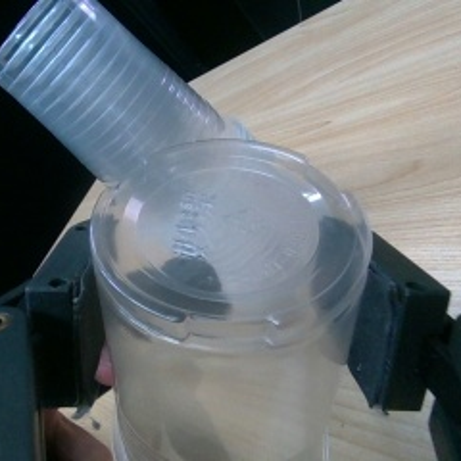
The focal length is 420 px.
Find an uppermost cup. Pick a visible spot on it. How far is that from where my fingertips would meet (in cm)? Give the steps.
Where the fingertips would meet: pixel (207, 254), depth ≈ 11.2 cm
Uppermost cup: pixel (79, 72), depth ≈ 15.2 cm
Forward = object depth - fingertip depth = 15.2 - 11.2 = 4.0 cm
Right of the fingertips ≈ -4.3 cm
Down from the fingertips ≈ -6.4 cm
Distance = √(forward² + right² + down²) = √(4.0² + (-4.3)² + (-6.4)²) = 8.7 cm
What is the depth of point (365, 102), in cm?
29.2
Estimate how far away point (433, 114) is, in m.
0.241
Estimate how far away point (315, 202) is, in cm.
8.4
